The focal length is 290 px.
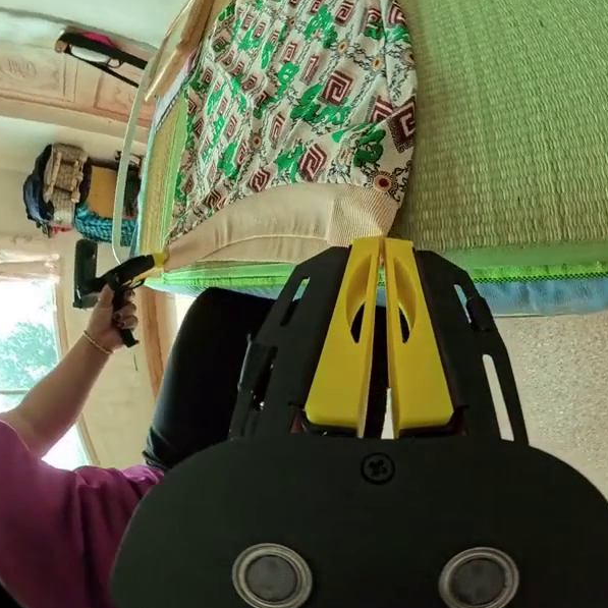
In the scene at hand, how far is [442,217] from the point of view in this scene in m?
0.18

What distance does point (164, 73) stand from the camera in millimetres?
719

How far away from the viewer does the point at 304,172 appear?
0.28 m

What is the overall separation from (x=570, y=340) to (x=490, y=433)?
0.68 metres

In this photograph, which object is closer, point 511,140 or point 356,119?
point 511,140

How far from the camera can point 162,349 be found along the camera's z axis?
3109 mm

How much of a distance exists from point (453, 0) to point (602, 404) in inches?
31.74

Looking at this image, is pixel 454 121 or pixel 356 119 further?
pixel 356 119

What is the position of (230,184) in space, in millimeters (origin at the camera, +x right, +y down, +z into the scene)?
(-120, -177, 421)

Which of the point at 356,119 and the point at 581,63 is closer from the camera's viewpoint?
the point at 581,63

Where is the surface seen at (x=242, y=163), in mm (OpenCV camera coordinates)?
(-98, -200, 394)

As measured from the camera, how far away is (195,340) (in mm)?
476

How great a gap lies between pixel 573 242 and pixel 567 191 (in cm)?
3.2

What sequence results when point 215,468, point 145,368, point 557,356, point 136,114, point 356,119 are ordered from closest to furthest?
point 215,468 < point 356,119 < point 557,356 < point 136,114 < point 145,368

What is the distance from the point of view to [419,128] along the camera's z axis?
186mm

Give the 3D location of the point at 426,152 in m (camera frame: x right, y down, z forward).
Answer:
(0.090, -0.114, 0.184)

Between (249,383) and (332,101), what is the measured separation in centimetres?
29.7

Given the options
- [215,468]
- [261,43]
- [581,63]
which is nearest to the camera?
[215,468]

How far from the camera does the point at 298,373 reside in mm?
75

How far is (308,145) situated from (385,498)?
314mm

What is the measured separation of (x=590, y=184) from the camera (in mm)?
101

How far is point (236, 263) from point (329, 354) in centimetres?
33.8

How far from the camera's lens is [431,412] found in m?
0.06
